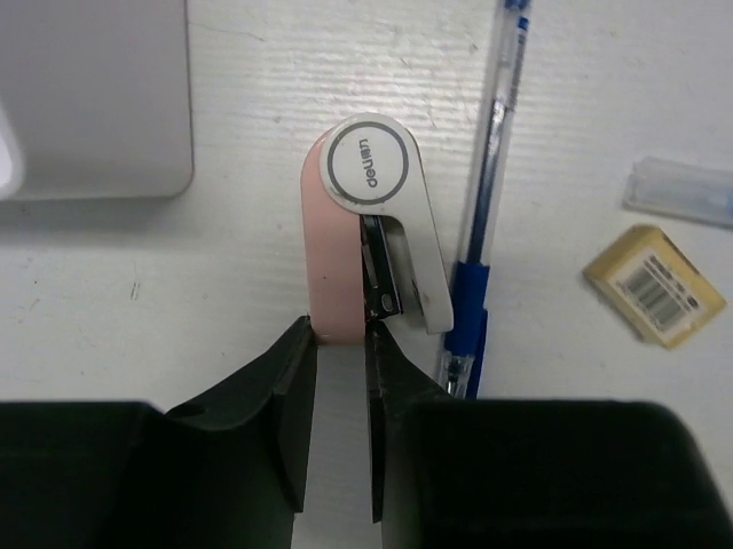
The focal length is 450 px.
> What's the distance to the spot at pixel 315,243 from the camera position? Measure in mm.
Looks like 128 millimetres.
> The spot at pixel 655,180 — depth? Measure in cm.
Looks like 13.4 centimetres.
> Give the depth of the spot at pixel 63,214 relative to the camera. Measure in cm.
About 15.6 centimetres.
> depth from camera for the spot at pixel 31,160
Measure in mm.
It's about 82 millimetres away.
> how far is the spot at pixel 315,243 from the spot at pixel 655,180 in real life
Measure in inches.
It comes to 4.1 inches.
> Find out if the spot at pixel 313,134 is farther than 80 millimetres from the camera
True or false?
true
